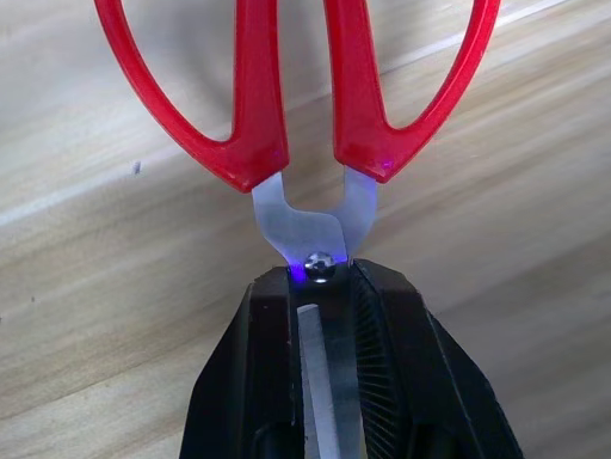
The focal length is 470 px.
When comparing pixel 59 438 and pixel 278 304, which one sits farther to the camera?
pixel 59 438

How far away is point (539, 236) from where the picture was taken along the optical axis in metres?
0.14

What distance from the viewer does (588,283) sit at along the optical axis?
13.6 centimetres

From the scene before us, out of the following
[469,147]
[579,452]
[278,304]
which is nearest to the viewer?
[278,304]

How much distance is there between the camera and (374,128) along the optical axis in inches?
3.94

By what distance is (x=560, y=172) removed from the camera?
145 millimetres

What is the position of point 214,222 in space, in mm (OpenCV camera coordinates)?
(-27, -2, 137)

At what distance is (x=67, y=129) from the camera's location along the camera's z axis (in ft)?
0.48

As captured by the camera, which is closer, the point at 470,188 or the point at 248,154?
the point at 248,154

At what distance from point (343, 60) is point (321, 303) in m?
0.05

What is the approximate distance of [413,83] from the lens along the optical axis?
0.491ft

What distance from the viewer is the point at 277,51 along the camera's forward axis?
98mm

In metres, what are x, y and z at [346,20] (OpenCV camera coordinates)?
(0.008, -0.043, 0.098)

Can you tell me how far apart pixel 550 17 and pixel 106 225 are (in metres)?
0.16

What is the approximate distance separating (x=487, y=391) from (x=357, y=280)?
3.3cm

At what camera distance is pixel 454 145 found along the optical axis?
146 mm

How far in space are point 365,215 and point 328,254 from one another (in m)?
0.01

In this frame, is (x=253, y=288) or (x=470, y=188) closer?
(x=253, y=288)

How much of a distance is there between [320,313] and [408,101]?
8.1 centimetres

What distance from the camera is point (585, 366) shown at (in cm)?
12.9

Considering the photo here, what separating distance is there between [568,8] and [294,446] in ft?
0.55

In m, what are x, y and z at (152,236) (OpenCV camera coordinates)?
(-0.045, 0.002, 0.135)

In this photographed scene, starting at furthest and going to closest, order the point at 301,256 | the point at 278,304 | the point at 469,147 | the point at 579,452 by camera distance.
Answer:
the point at 469,147
the point at 579,452
the point at 301,256
the point at 278,304
